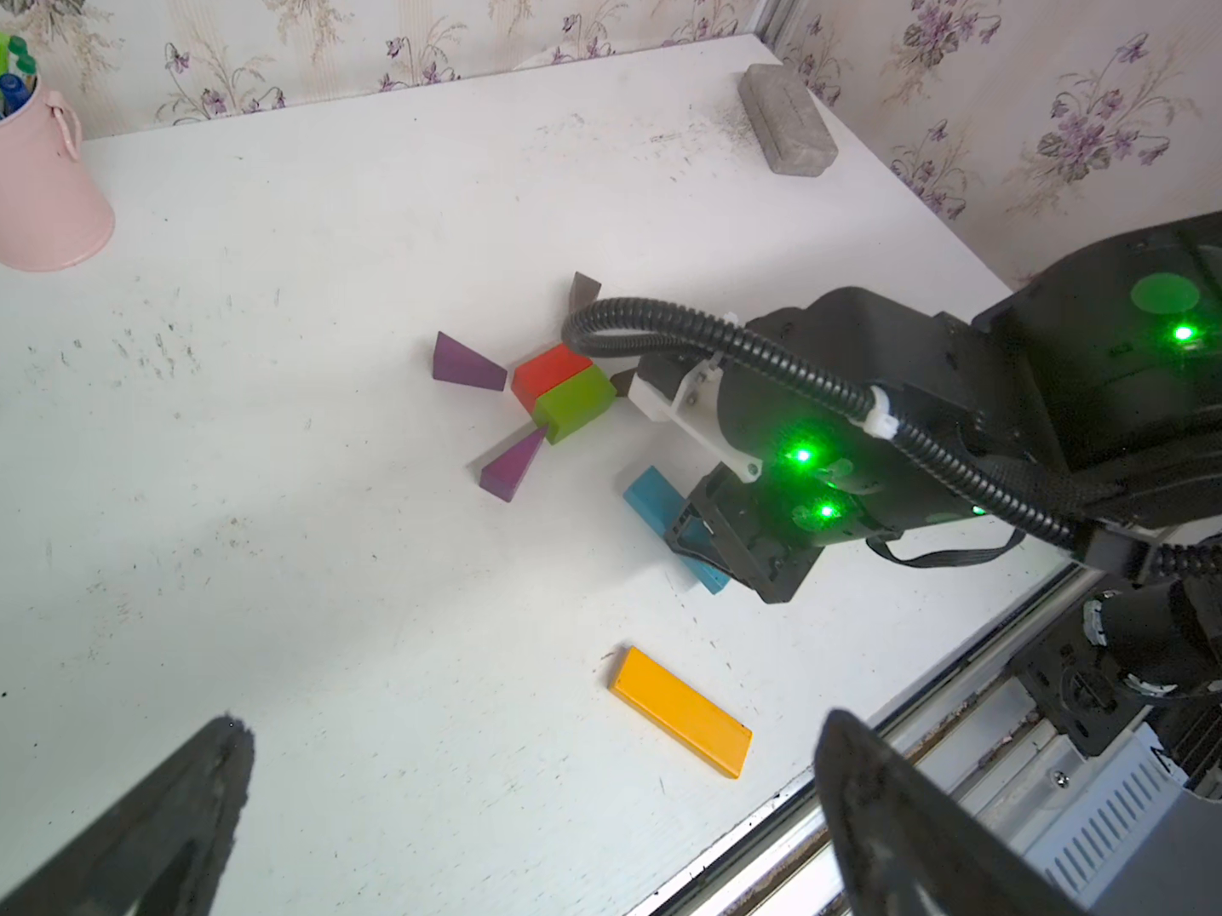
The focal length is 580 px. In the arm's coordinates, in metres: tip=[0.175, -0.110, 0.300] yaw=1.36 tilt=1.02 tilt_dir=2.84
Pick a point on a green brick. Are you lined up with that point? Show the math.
Green brick: at (584, 393)
Going straight down, the gripper lands at: (460, 775)
Gap right in the image: about 0.081 m
Gap up in the image: about 0.242 m
Image right, in the arm's axes = (cos(yaw), sin(yaw)) = (cos(1.36), sin(1.36)) = (0.209, 0.978)
Image up, in the arm's axes = (-sin(yaw), cos(yaw)) = (-0.978, 0.209)
Move = gap right * image right + gap up * image up = 0.081 * (0.209, 0.978) + 0.242 * (-0.978, 0.209) = (-0.220, 0.130) m
Goal = tip + move = (0.175, -0.110) + (-0.220, 0.130) = (-0.045, 0.020) m
Length of the move = sqrt((-0.220)^2 + 0.130^2) = 0.256 m
Lined up (within 0.02 m)? 0.256 >= 0.02, so no
